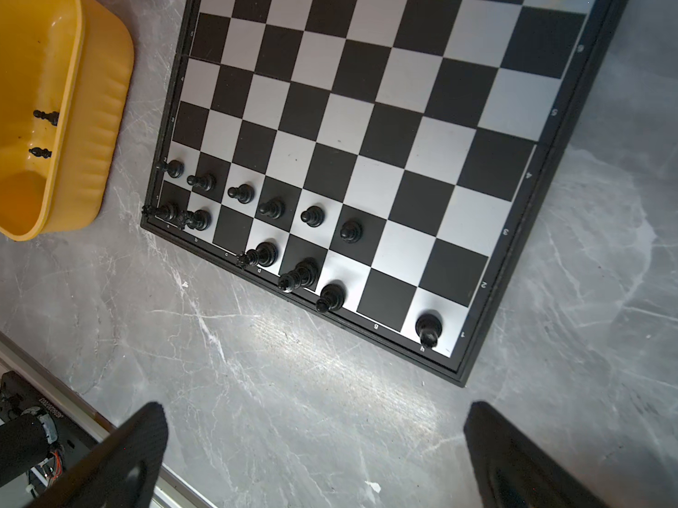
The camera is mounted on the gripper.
The board at pixel (385, 97) is, relative to the gripper in this image, on the right.
Compared with the black pawn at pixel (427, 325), the jaws are further to the left in the image.
In this shot, the vertical image direction of the board at pixel (385, 97) with respect to the black pawn is up.
